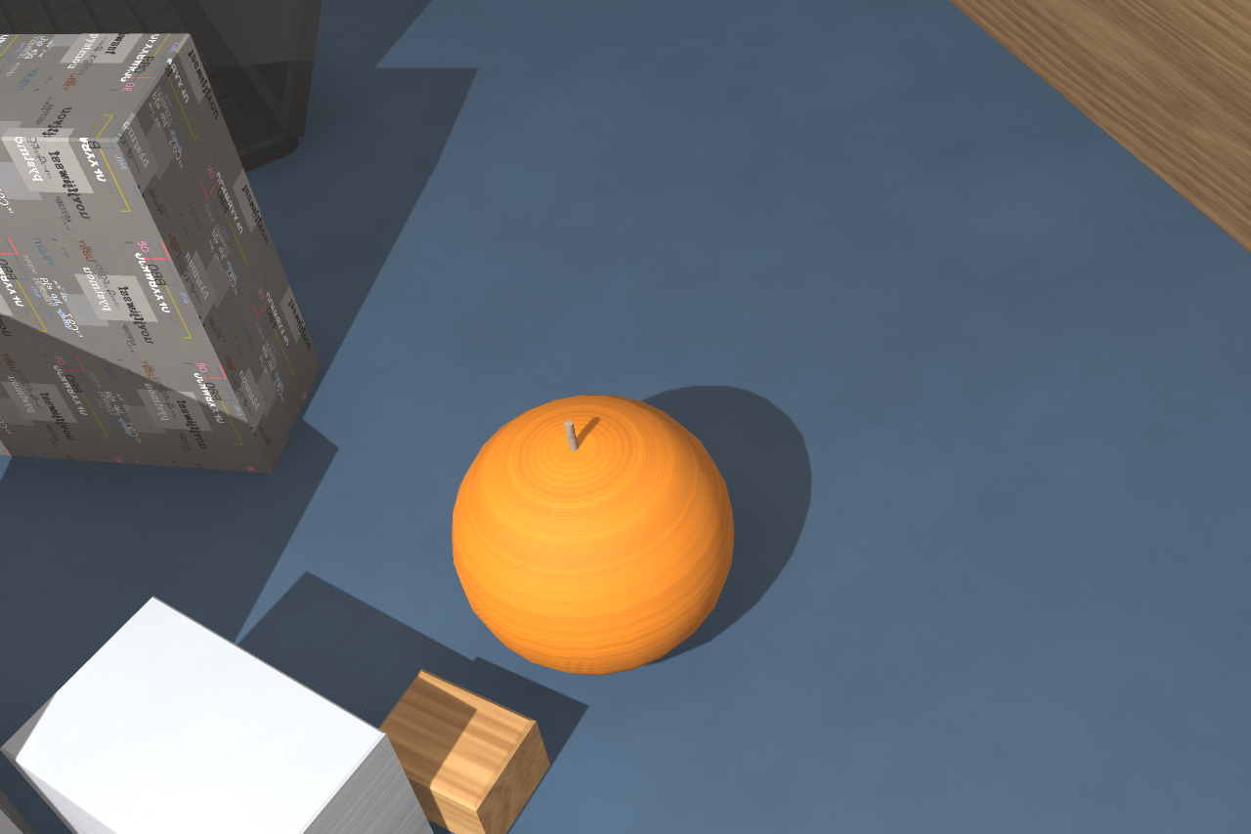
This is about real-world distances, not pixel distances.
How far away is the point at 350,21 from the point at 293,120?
10.7cm

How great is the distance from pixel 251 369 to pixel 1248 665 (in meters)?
0.329

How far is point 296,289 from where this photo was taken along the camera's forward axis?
57.7cm

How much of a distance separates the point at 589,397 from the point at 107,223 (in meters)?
0.155

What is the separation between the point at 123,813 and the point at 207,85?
0.225m

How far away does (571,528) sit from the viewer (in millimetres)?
384

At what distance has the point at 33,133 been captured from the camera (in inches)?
16.13

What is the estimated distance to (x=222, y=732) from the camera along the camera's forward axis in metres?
0.362

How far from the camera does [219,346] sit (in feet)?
1.529

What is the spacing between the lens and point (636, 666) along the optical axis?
1.349ft

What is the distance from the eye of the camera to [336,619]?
0.462 metres

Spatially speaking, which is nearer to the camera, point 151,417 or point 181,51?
point 181,51

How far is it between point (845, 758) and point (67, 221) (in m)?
0.280

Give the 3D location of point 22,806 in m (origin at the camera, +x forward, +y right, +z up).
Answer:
(0.429, -0.181, -0.117)

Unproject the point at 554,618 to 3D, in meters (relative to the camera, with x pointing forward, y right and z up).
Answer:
(0.389, -0.019, -0.055)

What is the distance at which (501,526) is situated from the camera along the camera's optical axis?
391 millimetres

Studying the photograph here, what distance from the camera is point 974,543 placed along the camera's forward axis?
45.1 centimetres

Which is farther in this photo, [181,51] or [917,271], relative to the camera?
[917,271]

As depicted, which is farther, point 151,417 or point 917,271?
point 917,271

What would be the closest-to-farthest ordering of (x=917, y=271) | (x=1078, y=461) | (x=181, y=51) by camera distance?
(x=181, y=51) → (x=1078, y=461) → (x=917, y=271)

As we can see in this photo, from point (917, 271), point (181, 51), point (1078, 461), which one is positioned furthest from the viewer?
point (917, 271)

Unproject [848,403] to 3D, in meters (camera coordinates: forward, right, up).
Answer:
(0.498, 0.078, 0.005)

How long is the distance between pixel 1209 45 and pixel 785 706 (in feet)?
6.414
